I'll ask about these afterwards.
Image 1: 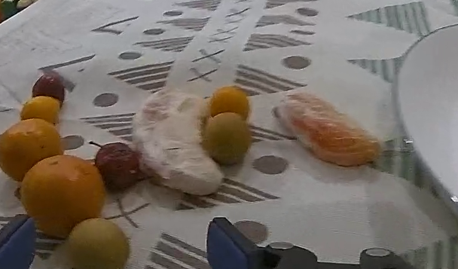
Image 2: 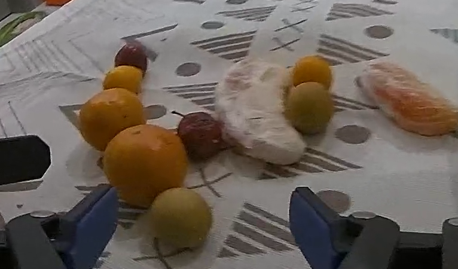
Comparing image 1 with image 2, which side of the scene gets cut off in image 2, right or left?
Right
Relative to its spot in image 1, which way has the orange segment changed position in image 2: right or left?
Right
